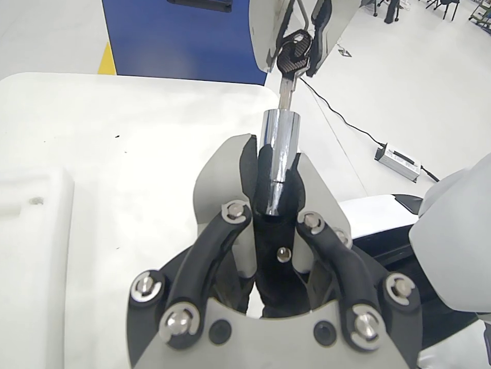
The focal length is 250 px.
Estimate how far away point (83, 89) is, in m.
0.49
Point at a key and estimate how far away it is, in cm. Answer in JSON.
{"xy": [294, 54], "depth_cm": 11.7}
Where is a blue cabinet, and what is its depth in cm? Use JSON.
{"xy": [165, 11], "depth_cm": 53.8}
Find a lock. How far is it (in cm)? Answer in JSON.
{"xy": [281, 140], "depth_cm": 11.1}
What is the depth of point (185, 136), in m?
0.48
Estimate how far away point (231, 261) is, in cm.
7.9
